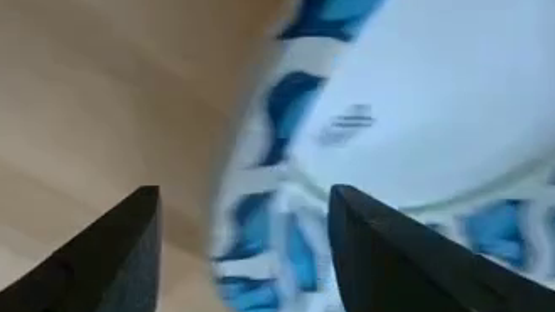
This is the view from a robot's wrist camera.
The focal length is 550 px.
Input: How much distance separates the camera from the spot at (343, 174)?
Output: 17.8 cm
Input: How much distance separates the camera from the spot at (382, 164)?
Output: 18.3 cm
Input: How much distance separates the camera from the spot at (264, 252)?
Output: 13.2 cm
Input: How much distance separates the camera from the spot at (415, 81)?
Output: 16.5 cm
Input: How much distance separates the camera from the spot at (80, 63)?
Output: 12.5 cm
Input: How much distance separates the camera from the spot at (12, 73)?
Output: 12.0 cm
